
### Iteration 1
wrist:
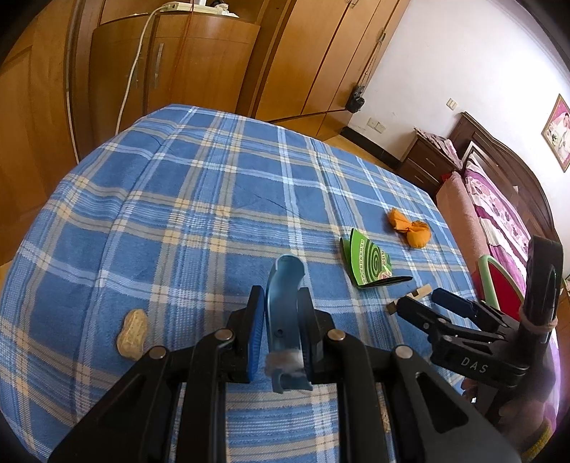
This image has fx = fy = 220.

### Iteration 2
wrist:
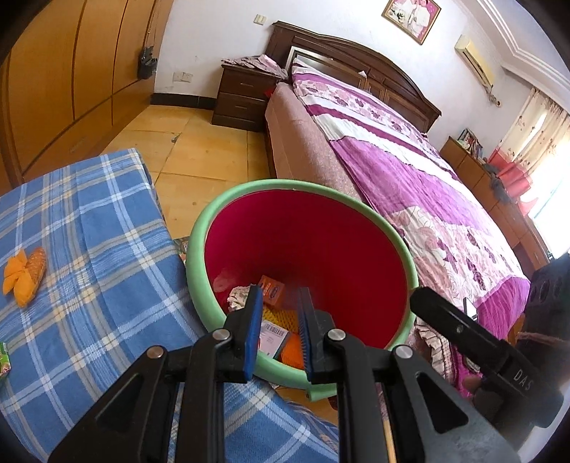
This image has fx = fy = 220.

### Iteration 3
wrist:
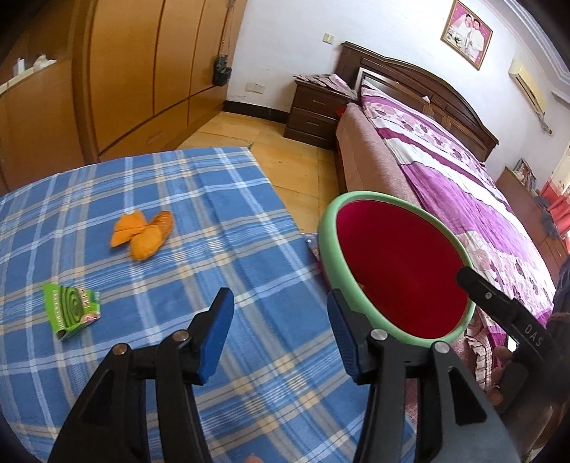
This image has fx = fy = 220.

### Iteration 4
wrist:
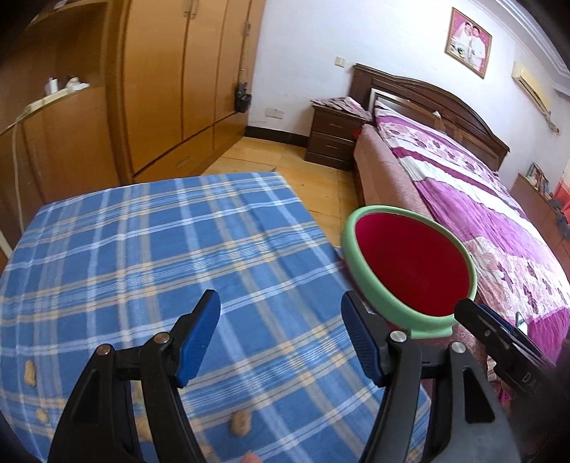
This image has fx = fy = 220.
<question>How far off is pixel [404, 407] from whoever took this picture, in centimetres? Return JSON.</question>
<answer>{"estimate_cm": 3.9}</answer>
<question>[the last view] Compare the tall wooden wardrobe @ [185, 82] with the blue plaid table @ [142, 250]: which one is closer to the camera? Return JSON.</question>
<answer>{"estimate": "blue plaid table"}</answer>
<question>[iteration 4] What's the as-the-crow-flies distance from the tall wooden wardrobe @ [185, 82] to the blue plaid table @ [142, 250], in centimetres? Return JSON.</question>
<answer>{"estimate_cm": 101.4}</answer>
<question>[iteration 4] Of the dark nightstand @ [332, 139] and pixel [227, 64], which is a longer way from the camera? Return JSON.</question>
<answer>{"estimate": "dark nightstand @ [332, 139]"}</answer>
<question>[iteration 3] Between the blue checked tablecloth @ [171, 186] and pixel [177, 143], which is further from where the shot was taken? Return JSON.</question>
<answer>{"estimate": "pixel [177, 143]"}</answer>
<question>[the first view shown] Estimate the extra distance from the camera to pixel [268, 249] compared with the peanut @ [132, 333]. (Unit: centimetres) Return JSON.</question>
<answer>{"estimate_cm": 8.8}</answer>
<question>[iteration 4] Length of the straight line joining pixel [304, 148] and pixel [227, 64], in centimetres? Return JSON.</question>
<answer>{"estimate_cm": 115.6}</answer>
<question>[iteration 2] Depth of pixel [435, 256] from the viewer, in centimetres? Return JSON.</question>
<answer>{"estimate_cm": 39.7}</answer>
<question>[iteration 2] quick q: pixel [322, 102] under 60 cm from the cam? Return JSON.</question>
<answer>{"estimate": false}</answer>
